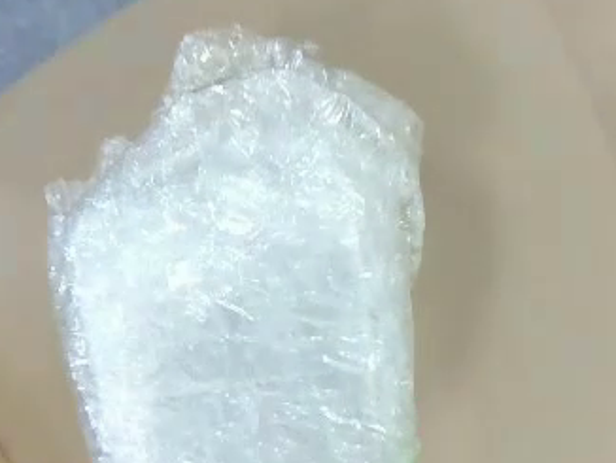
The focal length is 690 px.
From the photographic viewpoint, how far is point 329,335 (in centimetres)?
10.5

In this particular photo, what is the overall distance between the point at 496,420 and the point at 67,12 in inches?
49.22

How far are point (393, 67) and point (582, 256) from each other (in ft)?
0.589

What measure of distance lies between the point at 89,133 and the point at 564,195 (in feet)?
1.067

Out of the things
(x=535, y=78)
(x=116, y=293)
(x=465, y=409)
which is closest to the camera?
(x=116, y=293)

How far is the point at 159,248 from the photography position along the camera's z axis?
0.338 feet

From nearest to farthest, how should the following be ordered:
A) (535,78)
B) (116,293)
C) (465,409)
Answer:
(116,293), (535,78), (465,409)

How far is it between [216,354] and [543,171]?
381 mm

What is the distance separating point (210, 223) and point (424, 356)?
0.382 metres

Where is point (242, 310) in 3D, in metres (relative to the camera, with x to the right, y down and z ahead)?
(-0.010, 0.012, 0.103)

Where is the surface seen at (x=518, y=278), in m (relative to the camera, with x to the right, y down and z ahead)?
(0.143, 0.030, 0.451)

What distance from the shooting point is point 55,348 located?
48.3 centimetres

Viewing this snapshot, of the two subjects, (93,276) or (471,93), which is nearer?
(93,276)

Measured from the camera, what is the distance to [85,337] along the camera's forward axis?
0.347 ft

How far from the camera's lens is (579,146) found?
0.435 meters

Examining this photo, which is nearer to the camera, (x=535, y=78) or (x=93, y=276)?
(x=93, y=276)

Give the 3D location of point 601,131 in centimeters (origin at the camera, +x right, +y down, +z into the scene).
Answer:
(19.8, -7.0, 43.2)

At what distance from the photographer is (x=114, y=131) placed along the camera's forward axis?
454mm

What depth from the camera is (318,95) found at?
11.5cm

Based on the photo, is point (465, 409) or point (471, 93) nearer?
point (471, 93)

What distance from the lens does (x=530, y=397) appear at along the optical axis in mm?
462

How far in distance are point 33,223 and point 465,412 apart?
339 mm

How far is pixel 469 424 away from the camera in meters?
0.468
